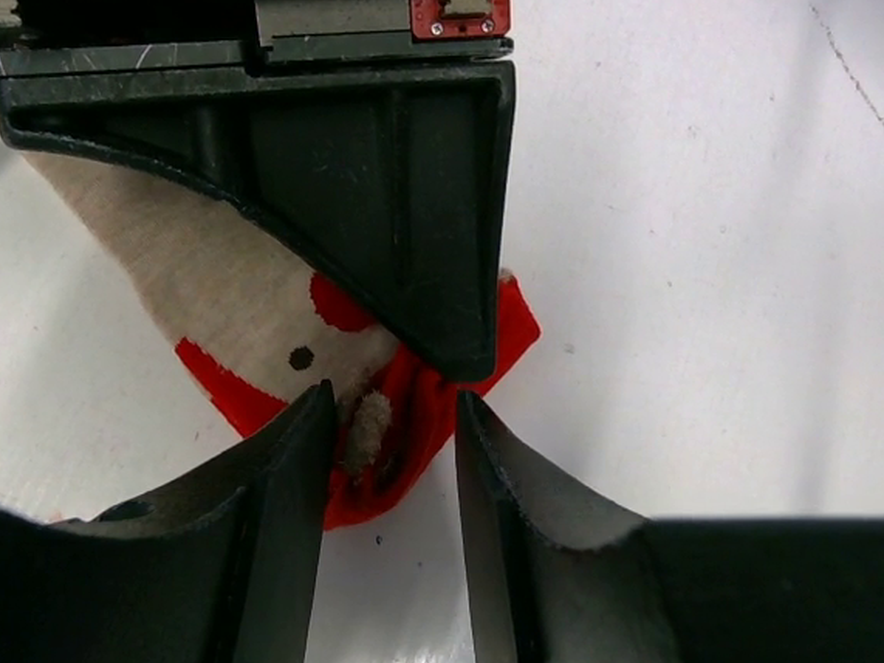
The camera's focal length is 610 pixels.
How far forward until the jaws are level with the beige sock at x=217, y=295?

About 4 cm

Is the tool tip left of the beige sock at x=217, y=295? Reply YES or NO.

NO

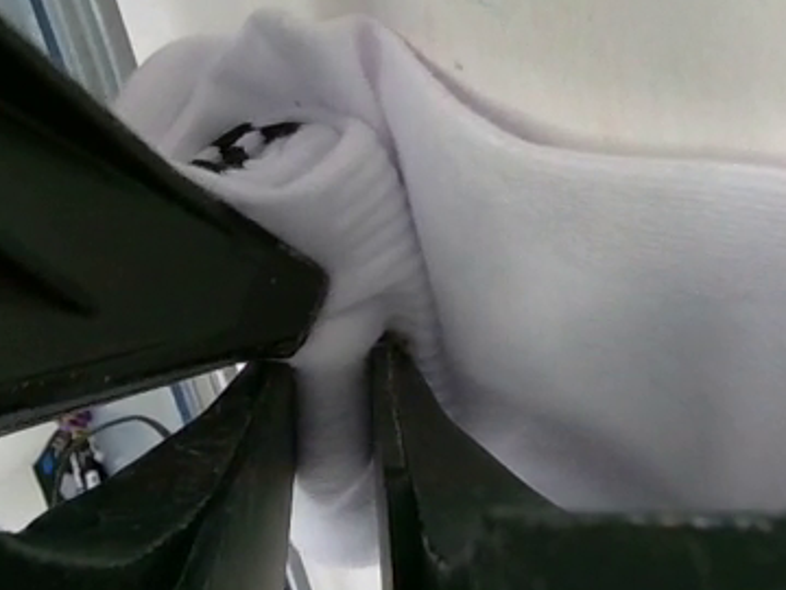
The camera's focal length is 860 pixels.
Is the tool tip left of the white sock at x=634, y=278? Reply YES or NO.

YES

